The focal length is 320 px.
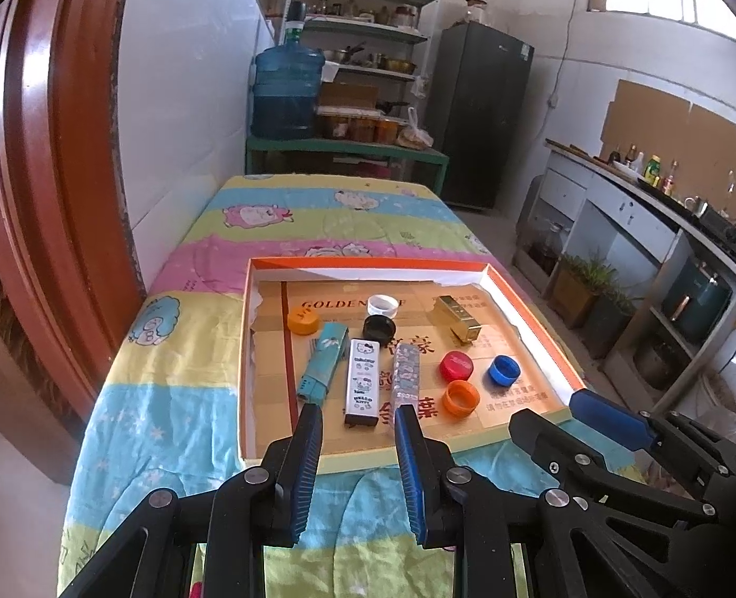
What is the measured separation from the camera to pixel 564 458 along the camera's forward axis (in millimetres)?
100

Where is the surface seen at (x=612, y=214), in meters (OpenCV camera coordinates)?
(1.006, -0.375, 1.029)

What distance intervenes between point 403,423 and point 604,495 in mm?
81

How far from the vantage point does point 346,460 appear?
17.7 centimetres

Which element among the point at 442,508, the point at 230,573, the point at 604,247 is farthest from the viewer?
the point at 604,247

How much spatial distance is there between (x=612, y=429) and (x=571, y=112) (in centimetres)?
238.9

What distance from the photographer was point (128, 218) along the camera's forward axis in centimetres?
26.3

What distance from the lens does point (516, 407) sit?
0.861 ft

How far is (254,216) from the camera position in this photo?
0.503 m

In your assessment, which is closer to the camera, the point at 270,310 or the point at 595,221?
the point at 270,310

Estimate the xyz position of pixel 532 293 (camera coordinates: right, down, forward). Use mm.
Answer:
(839, -42, 1507)

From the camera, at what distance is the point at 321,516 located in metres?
0.167

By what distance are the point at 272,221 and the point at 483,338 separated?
0.359 metres

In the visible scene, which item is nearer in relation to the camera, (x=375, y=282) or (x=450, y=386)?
(x=450, y=386)

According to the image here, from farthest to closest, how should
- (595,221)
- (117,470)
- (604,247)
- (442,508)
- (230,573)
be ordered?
(604,247), (595,221), (117,470), (442,508), (230,573)

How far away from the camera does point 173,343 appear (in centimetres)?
25.7

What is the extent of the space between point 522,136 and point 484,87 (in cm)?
53.8

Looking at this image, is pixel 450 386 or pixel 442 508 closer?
pixel 442 508

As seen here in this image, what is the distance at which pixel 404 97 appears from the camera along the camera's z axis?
2127 millimetres

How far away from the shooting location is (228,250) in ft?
1.319

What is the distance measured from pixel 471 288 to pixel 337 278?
17.3 cm

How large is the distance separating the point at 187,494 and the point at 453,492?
0.183m

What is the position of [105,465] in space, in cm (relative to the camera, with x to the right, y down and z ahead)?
(-19.0, 11.4, 15.2)
